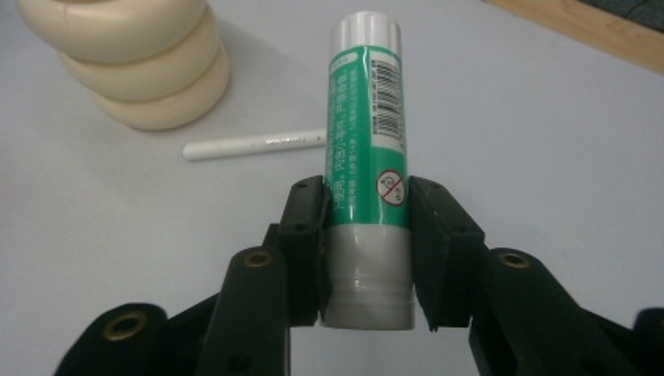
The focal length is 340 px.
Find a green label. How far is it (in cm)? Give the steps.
Pixel: (365, 163)
Opposite edges: (328, 137), (404, 137)
Apparent size = 404 - 328 = 76 px
Real size ≈ 2.3 cm
Distance = focal length * real size / apparent size = 340 * 2.3 / 76 = 10.3 cm
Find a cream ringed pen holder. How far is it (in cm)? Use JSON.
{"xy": [141, 50], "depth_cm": 19.1}
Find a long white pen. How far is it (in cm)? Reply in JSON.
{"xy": [210, 149], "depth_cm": 23.9}
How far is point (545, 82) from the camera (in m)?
0.291
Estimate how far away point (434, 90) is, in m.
0.283
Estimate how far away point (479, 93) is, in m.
0.283
